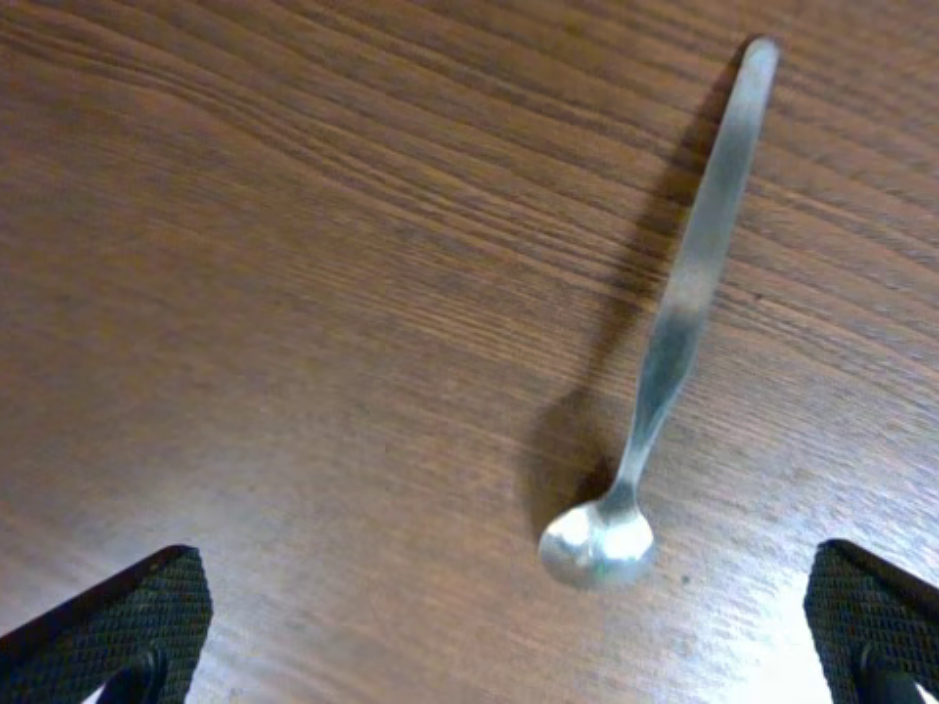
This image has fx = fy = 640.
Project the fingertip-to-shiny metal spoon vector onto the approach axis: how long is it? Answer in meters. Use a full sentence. The forward distance from the fingertips along the tool axis to the shiny metal spoon is 0.050 m.
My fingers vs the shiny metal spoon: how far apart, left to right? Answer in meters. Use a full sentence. I need to move sideways to line up with the shiny metal spoon, and the move is 0.022 m to the right.
